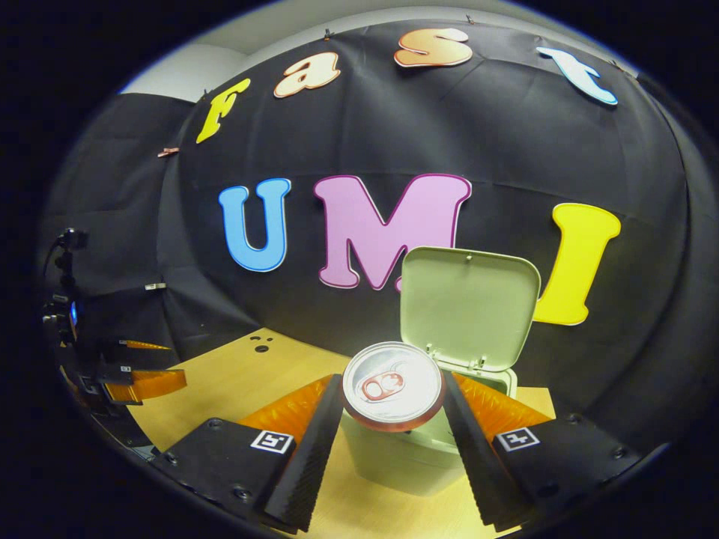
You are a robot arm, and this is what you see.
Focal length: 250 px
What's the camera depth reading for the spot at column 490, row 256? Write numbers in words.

Ten inches.

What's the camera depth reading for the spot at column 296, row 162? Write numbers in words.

Twenty-two inches.

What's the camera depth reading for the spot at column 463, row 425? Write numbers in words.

Three inches.

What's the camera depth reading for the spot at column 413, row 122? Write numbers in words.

Sixteen inches.

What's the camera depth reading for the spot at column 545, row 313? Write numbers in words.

Fifteen inches.

